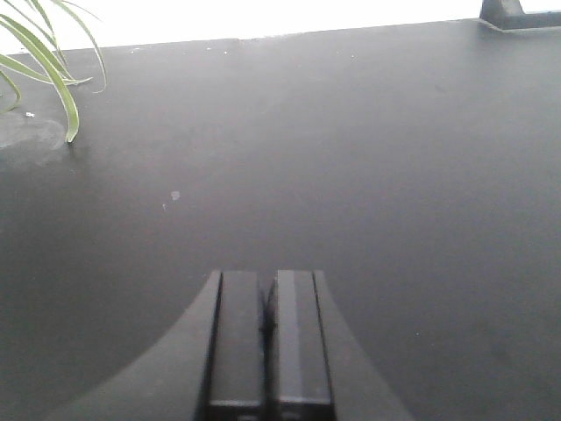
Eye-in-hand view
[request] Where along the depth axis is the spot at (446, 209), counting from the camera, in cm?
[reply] It's roughly 34.8 cm from the lens.
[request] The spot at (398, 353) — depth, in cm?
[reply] Roughly 24.1 cm from the viewpoint.
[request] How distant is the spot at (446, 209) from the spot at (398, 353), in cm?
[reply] I get 14.8 cm.
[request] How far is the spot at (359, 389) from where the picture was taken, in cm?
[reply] Roughly 7.4 cm.
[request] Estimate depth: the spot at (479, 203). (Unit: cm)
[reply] Depth: 35.0 cm.
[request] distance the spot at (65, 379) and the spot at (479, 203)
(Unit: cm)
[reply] Straight line: 31.6 cm.
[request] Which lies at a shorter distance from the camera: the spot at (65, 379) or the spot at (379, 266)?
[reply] The spot at (65, 379) is in front.
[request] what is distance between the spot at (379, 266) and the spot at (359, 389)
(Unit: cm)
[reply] I'd say 23.4 cm.
